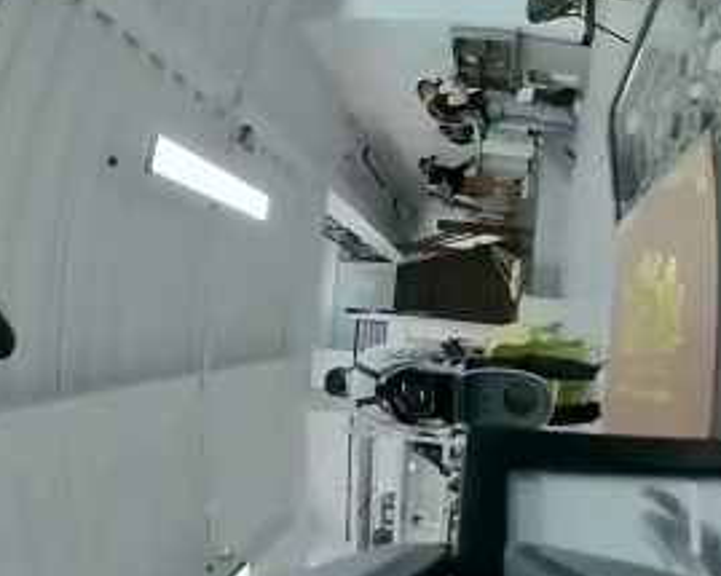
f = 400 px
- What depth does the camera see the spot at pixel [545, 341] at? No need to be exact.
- 8 feet
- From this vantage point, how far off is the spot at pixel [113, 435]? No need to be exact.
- 7 feet
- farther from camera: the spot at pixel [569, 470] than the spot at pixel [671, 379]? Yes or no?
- No
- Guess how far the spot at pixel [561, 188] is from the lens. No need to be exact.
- 12 feet
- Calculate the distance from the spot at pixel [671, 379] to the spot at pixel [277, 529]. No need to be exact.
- 15 feet
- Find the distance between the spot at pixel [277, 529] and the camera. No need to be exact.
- 13 feet
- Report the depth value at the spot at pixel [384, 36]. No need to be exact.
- 12 feet
